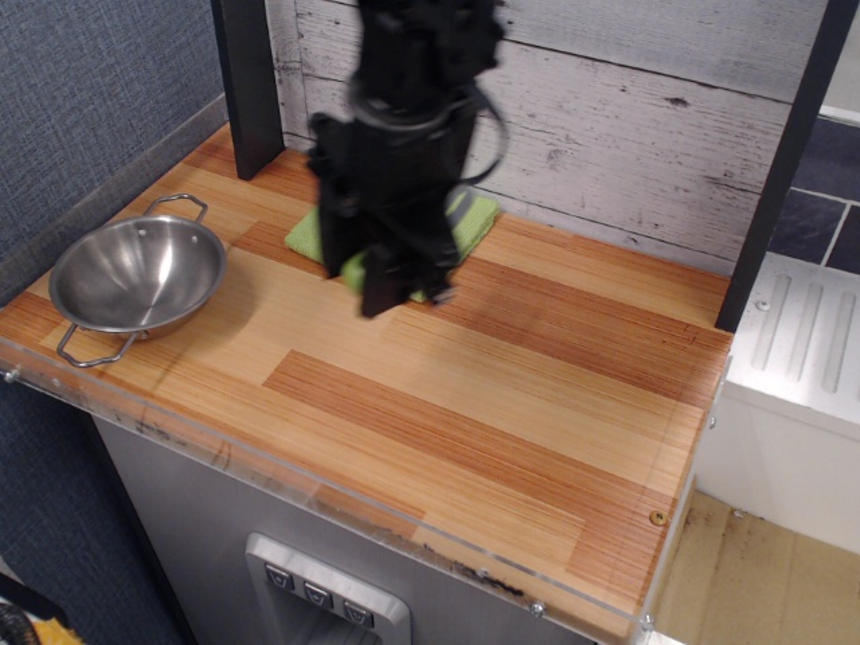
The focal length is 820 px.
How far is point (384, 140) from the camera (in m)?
0.315
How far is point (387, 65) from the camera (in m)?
0.296
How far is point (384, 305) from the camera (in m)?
0.385
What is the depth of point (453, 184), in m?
0.355
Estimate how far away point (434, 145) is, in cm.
33.0
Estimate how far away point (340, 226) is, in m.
0.376
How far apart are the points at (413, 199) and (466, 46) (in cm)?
7.3
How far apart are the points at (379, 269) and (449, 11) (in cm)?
11.9
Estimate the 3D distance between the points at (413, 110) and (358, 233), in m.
0.096
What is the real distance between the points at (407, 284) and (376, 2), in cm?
13.5
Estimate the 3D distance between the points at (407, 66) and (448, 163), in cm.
6.2
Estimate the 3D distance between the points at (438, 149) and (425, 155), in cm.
0.7
